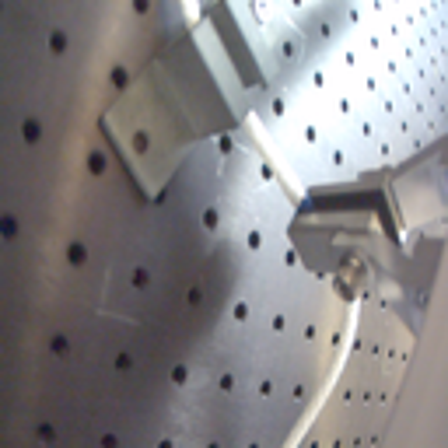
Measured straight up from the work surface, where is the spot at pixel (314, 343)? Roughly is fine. around 0 cm
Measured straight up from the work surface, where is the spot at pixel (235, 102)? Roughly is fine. around 3 cm
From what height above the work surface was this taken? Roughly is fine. around 12 cm
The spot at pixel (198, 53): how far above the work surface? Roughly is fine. around 3 cm
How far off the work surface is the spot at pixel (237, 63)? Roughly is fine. around 2 cm
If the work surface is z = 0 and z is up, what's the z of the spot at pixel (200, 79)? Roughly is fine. around 2 cm
